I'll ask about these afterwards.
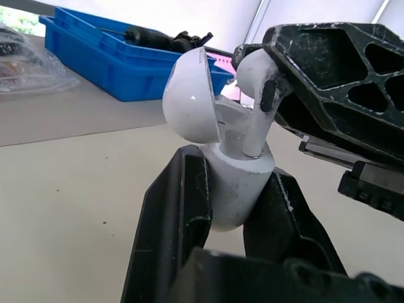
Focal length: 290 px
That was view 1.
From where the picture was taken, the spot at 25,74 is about 0.31 meters away.
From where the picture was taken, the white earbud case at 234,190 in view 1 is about 0.07 meters away.
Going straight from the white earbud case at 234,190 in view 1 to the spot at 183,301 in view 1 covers 0.03 meters.
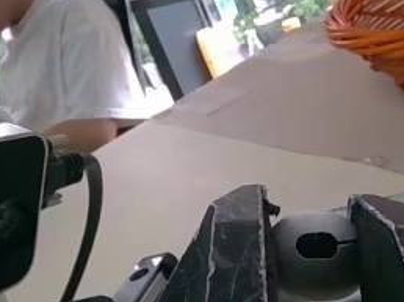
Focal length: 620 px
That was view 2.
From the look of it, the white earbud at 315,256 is 0.09 meters from the camera.
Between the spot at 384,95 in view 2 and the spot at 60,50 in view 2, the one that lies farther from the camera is the spot at 60,50 in view 2.
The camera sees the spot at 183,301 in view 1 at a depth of 0.05 meters.
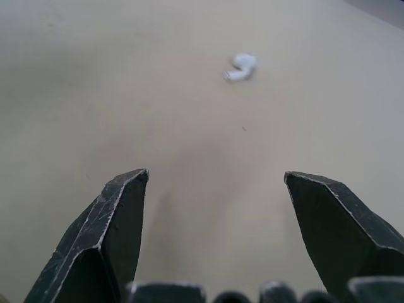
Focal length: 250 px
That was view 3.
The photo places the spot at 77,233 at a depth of 0.06 meters.
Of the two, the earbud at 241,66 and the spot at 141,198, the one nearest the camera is the spot at 141,198.
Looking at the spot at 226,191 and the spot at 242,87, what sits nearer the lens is the spot at 226,191.
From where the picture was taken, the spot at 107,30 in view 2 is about 1.10 meters away.
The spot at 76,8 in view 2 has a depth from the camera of 1.09 meters.
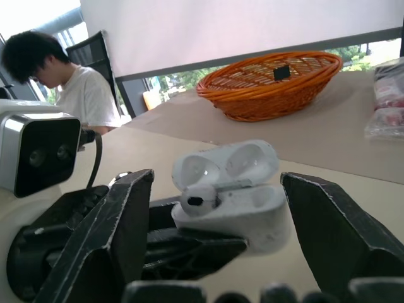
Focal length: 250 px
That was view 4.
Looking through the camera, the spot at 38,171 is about 0.12 meters away.
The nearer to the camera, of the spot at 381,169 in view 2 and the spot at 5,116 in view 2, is the spot at 5,116 in view 2.
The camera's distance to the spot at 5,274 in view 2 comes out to 0.15 meters.
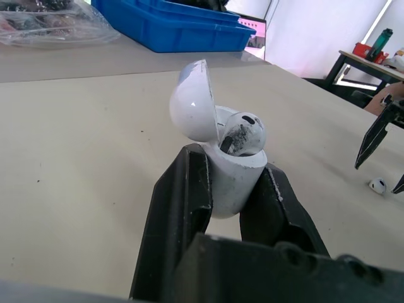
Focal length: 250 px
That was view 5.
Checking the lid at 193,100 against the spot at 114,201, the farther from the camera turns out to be the spot at 114,201.
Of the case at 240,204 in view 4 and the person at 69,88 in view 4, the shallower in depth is the case.
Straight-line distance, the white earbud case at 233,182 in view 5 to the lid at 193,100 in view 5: 0.03 meters.
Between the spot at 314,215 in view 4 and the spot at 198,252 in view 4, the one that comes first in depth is the spot at 314,215 in view 4.
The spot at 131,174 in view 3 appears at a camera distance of 0.09 meters.
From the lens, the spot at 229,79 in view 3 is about 0.18 meters away.
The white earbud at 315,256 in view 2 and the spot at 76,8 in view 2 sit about 1.06 meters from each other.
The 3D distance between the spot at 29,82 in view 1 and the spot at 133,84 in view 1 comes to 0.14 meters.
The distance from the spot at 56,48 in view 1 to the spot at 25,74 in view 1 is 0.15 meters.
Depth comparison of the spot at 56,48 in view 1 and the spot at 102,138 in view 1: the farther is the spot at 56,48 in view 1.
